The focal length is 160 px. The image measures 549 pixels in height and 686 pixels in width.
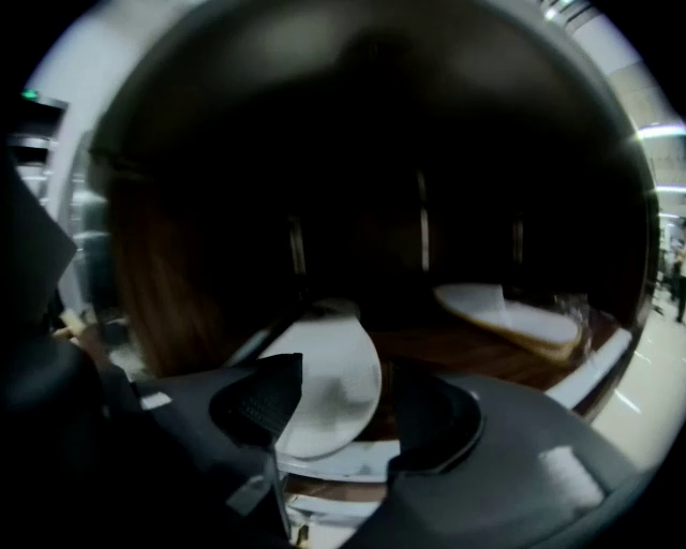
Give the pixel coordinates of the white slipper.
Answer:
[327,370]

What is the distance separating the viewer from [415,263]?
0.41m

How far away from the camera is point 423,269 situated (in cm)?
41.3

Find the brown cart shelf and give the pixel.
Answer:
(450, 359)

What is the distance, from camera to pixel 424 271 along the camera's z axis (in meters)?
0.41

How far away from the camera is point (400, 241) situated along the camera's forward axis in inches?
15.65

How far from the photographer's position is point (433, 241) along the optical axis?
1.303 ft

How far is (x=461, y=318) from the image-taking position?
0.24 meters

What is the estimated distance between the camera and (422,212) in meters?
0.38
